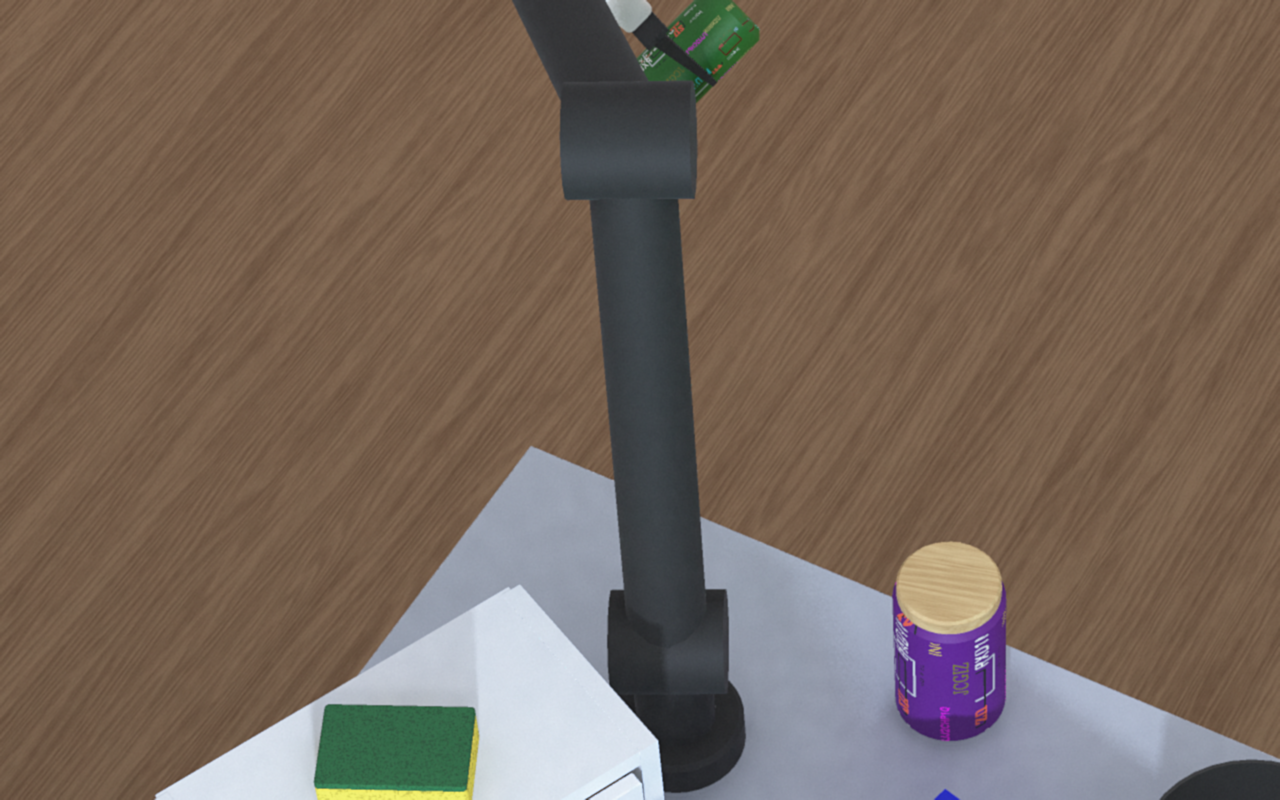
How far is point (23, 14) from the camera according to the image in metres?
4.975

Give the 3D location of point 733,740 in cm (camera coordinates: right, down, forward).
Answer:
(7.1, 26.0, 316.3)

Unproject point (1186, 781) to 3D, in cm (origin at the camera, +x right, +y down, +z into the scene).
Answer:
(40.1, 28.0, 303.8)

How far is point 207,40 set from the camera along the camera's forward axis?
492.6 centimetres

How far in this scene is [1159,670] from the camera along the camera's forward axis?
424.6 cm

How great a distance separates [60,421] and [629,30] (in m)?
1.463

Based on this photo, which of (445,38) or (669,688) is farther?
(445,38)

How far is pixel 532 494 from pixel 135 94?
164.5cm

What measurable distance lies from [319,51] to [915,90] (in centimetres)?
70.9

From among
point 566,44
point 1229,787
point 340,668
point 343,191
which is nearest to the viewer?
point 566,44

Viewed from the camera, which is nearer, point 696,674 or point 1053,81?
point 696,674

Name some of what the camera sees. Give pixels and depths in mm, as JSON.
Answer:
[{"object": "jar", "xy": [949, 641], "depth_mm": 3085}]

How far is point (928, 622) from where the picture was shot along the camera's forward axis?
3077mm

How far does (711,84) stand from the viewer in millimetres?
3376

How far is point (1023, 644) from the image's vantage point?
4.278 meters

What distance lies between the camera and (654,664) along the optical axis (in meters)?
3.073

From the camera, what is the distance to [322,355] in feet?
15.075

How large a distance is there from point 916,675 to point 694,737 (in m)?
0.177
